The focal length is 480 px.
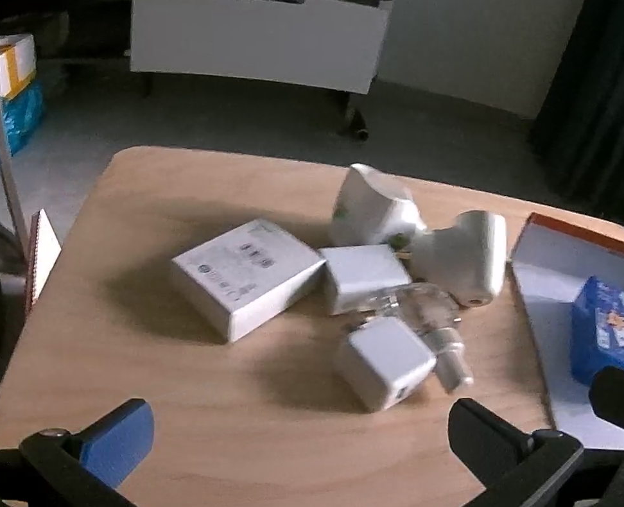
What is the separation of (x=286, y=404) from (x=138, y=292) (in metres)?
0.116

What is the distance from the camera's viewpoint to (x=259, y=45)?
105.9cm

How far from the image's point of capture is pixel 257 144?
48.15 inches

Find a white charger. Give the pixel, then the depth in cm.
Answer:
(386, 360), 24.0 cm

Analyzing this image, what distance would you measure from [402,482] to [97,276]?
8.66 inches

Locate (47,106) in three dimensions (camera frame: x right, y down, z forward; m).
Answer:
(-0.779, -0.452, 1.226)

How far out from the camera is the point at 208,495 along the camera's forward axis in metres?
0.194

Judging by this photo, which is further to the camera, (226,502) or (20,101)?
(20,101)

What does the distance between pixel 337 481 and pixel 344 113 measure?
4.480ft

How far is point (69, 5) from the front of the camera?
43.27 inches

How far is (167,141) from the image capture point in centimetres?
117.0

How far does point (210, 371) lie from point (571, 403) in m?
0.230

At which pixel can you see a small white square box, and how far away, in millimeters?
(364,277), 291 millimeters

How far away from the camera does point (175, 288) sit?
29.0 centimetres

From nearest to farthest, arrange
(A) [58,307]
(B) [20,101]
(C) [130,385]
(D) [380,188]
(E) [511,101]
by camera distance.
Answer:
(C) [130,385], (A) [58,307], (D) [380,188], (B) [20,101], (E) [511,101]

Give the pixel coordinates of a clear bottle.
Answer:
[434, 319]

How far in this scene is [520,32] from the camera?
1.413 metres

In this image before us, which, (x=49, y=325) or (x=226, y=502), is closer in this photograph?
(x=226, y=502)

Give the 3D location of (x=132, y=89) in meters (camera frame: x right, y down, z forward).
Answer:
(-0.558, -0.525, 1.377)

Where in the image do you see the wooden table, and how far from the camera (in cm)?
(241, 454), 21.5 cm

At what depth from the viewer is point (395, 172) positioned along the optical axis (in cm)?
124.5
